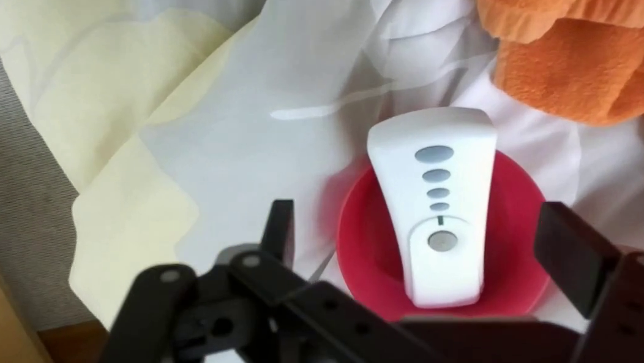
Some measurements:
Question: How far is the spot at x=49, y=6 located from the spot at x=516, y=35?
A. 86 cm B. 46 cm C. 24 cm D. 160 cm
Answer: C.

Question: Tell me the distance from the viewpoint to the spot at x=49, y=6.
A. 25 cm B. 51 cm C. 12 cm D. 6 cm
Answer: A.

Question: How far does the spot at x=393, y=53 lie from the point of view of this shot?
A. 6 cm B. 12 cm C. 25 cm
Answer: C.

